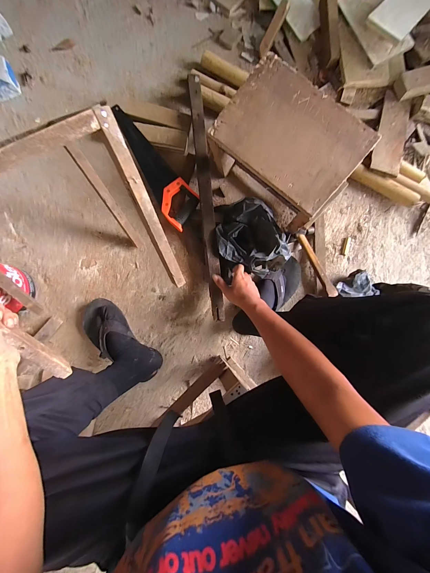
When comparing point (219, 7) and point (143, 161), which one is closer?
point (143, 161)

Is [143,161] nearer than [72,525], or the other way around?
[72,525]

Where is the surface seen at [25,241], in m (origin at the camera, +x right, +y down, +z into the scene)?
(-0.569, -0.136, 0.720)

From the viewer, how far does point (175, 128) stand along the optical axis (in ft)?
2.478

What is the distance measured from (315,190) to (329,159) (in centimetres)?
7.4

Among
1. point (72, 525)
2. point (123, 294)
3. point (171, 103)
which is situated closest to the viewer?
point (72, 525)

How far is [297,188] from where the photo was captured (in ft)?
1.799

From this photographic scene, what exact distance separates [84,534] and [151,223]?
0.483m

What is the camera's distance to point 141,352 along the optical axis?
62.3 cm

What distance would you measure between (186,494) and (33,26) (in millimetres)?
1369

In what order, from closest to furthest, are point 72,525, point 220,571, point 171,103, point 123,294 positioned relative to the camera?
point 220,571 → point 72,525 → point 123,294 → point 171,103

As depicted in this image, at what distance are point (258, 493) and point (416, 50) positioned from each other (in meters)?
1.279

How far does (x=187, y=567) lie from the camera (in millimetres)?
214

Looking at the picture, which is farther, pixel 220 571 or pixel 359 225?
pixel 359 225

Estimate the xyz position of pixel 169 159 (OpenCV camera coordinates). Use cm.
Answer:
(-14.1, -39.2, 74.0)

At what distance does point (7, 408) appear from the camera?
1.049 feet

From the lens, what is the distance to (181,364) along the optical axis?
73.6 cm

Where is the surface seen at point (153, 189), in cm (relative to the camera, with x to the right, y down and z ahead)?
(-18.5, -29.1, 71.8)

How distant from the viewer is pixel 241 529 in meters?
0.244

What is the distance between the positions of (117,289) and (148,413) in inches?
15.06

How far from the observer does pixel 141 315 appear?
709mm

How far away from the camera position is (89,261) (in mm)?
724

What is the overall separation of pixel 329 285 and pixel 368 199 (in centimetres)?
37.0
